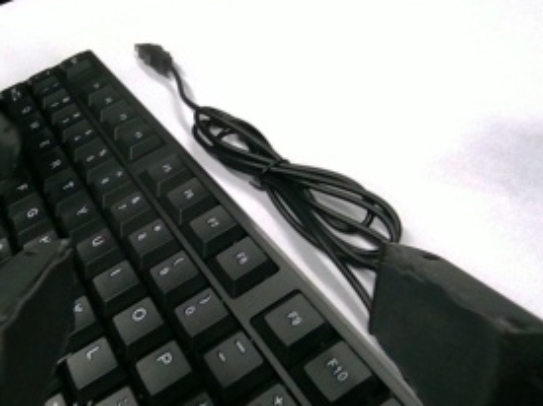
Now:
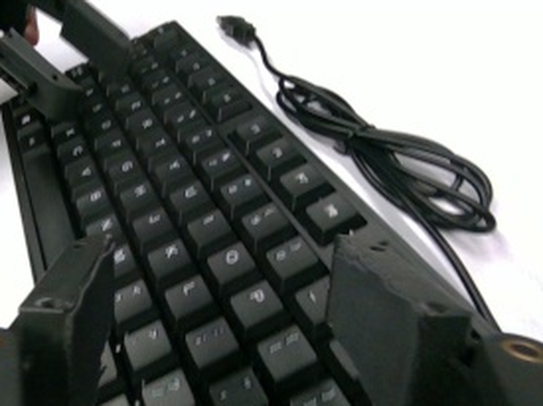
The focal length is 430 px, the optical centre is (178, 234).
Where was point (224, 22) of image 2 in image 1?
[141, 50]
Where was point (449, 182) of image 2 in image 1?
[360, 218]
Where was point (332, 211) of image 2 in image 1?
[243, 258]
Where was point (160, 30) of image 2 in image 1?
[74, 60]
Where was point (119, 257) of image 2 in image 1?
hidden
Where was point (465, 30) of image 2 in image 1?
[372, 60]
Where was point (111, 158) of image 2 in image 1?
[17, 203]
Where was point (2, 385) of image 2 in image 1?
on the gripper
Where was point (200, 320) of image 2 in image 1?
[105, 388]
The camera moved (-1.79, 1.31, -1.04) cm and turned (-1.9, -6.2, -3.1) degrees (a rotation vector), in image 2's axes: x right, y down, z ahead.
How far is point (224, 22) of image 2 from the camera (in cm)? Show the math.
In image 1: (141, 50)
Lens distortion: small
Corrected for the turn = (141, 50) rotated by (1.9, 6.2, 3.1) degrees = (198, 33)
Shift in x = 198 − 224 = -26 px
Pixels from centre = 198 − 178 = 20 px
Depth = (focal length × move right − pixels from centre × move ahead) / shift = (430 × (-1.79) − 20 × (-1.04)) / (-26) = (-769.7 − (-20.8)) / (-26) = -748.9 / (-26) = 28.8 cm
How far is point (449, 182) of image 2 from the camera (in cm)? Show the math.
In image 1: (360, 218)
Lens distortion: small
Corrected for the turn = (360, 218) rotated by (1.9, 6.2, 3.1) degrees = (419, 214)
Shift in y = 214 − 182 = 32 px
Pixels from centre = 214 − 234 = -20 px
Depth = (focal length × move down − pixels from centre × move ahead) / shift = (430 × 1.31 − (-20) × (-1.04)) / 32 = (563.3 − 20.8) / 32 = 542.5 / 32 = 17.0 cm
